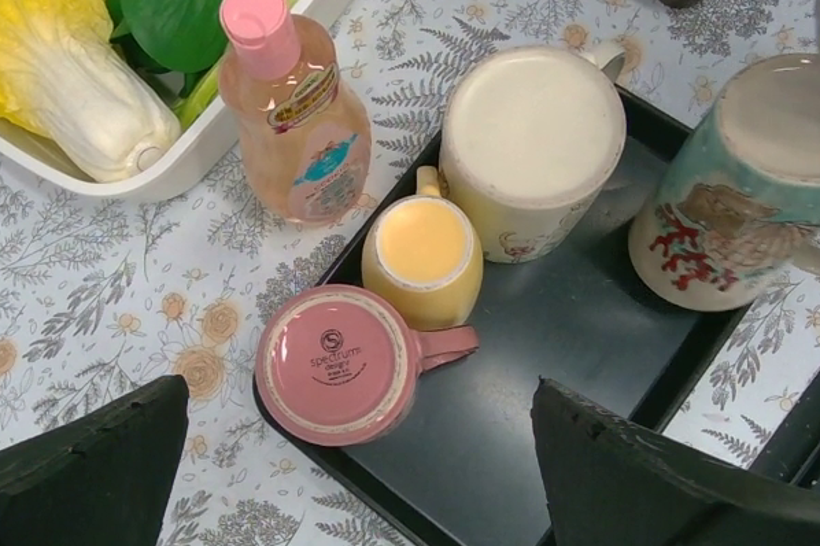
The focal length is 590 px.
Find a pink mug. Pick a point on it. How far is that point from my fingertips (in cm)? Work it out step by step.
Where the fingertips would meet: pixel (354, 390), depth ≈ 14.9 cm
Pink mug: pixel (342, 357), depth ≈ 31.2 cm
Ahead = object depth - fingertip depth = 31.2 - 14.9 = 16.3 cm
Right of the fingertips ≈ -0.9 cm
Down from the fingertips ≈ 0.3 cm
Distance = sqrt(ahead^2 + right^2 + down^2) = sqrt(16.3^2 + (-0.9)^2 + 0.3^2) = 16.3 cm
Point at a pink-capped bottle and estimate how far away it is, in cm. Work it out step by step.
Position in the image: (306, 135)
Edges: (239, 118), (346, 84)
Span in pixels = sqrt((346 - 239)^2 + (118 - 84)^2) = 112 px
True span ≈ 6.0 cm
Distance from the camera = focal length * true span / span in pixels = 590 * 6.0 / 112 = 31.6 cm
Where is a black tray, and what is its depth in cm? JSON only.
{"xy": [576, 327], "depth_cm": 41.6}
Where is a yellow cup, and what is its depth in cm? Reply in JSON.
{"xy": [423, 247], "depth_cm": 33.0}
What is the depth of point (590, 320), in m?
0.416
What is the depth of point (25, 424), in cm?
43.9
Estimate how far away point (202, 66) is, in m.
0.430
